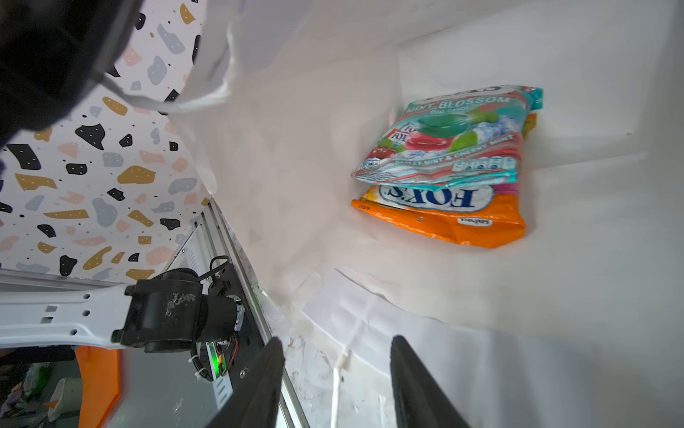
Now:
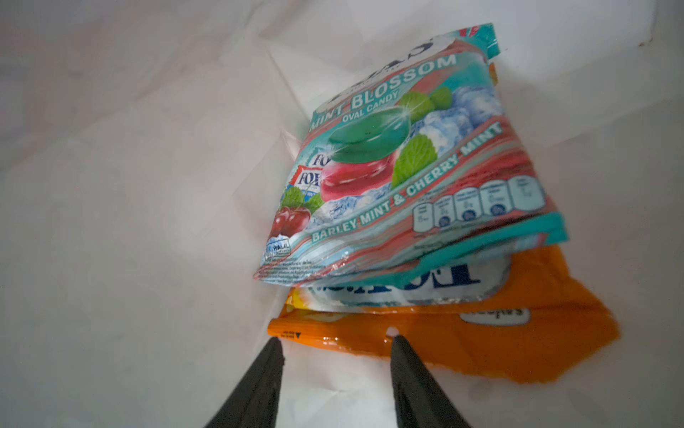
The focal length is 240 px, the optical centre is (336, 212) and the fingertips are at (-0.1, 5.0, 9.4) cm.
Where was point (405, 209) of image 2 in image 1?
[450, 162]
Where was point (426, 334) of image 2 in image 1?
[437, 224]
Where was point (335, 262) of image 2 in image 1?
[404, 175]
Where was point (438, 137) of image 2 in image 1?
[481, 134]
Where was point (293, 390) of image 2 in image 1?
[356, 232]
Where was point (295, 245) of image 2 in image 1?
[383, 164]
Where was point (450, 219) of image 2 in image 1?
[471, 167]
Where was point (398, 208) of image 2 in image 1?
[447, 161]
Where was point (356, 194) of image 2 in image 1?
[425, 150]
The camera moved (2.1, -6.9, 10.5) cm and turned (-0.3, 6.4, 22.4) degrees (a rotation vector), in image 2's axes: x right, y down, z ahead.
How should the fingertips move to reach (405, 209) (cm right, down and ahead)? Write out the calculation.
Same point in image 1: (450, 162)
Lens distortion: small
Corrected for the turn = (450, 162) rotated by (0.3, -6.4, -22.4) degrees = (393, 130)
Disparity in y = 130 − 209 = -79 px
Pixels from centre = 130 − 212 = -82 px
Depth = (focal length × move down − pixels from centre × move ahead) / disparity = (240 × (-6.9) − (-82) × 10.5) / (-79) = (-1656 − (-861)) / (-79) = -795 / (-79) = 10.1 cm
Right of the camera = (x − centre x) × depth / focal length = (405 − 336) × 10.1 / 240 = 2.9 cm
Down from the camera = (y − centre y) × depth / focal length = (209 − 212) × 10.1 / 240 = -0.1 cm
Offset = (right, down, depth) − fingertips = (2.9, -0.1, 10.1) − (-0.1, 5.0, 9.4) = (3.0, -5.1, 0.7) cm
Between the fingers? no
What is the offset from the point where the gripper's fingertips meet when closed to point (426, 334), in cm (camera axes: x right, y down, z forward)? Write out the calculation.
Same point in image 1: (437, 224)
Lens distortion: small
Corrected for the turn = (437, 224) rotated by (0.3, -6.4, -22.4) degrees = (404, 190)
Disparity in y = 190 − 334 = -144 px
Pixels from centre = 190 − 212 = -22 px
Depth = (focal length × move down − pixels from centre × move ahead) / disparity = (240 × (-6.9) − (-22) × 10.5) / (-144) = (-1656 − (-231)) / (-144) = -1425 / (-144) = 9.9 cm
Right of the camera ≈ 3.7 cm
Down from the camera ≈ 4.7 cm
Offset = (right, down, depth) − fingertips = (3.7, 4.7, 9.9) − (-0.1, 5.0, 9.4) = (3.8, -0.3, 0.5) cm
Between the fingers? maybe
